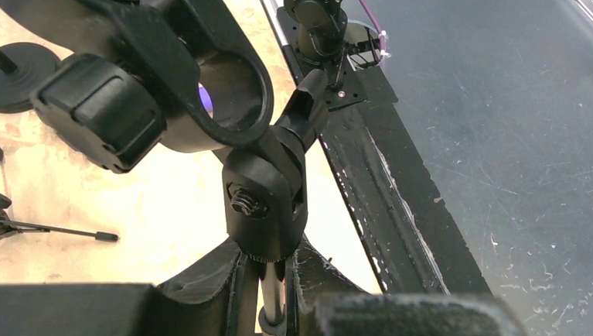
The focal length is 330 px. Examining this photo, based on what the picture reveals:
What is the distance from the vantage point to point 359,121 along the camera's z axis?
44.8 cm

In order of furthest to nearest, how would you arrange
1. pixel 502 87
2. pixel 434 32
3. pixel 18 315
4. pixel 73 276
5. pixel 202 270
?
pixel 434 32, pixel 502 87, pixel 73 276, pixel 202 270, pixel 18 315

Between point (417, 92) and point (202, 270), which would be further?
point (417, 92)

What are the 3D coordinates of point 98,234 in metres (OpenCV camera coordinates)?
(-0.215, 0.072, 0.355)

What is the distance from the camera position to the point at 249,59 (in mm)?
72

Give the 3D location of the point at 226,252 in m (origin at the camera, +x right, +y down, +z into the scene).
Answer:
(-0.021, 0.025, 0.099)

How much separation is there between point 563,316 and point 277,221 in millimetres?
430

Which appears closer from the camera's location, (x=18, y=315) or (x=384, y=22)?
(x=18, y=315)

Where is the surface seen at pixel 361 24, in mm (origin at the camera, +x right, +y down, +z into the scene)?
(100, -221, 513)

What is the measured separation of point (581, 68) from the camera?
1.683 feet

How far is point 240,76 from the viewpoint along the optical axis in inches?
2.93

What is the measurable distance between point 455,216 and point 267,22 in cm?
39.0

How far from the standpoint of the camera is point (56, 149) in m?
0.407

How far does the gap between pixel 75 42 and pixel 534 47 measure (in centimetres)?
64.5

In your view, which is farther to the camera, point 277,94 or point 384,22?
point 384,22

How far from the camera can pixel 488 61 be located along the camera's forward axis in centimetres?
50.7

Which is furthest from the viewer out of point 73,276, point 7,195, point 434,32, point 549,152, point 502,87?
point 434,32

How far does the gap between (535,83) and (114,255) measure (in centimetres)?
61.5

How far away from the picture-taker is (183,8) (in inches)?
2.57

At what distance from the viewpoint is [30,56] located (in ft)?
1.450

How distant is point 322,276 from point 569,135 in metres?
0.535

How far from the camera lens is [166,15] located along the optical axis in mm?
68

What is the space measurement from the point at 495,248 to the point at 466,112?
18.7 centimetres
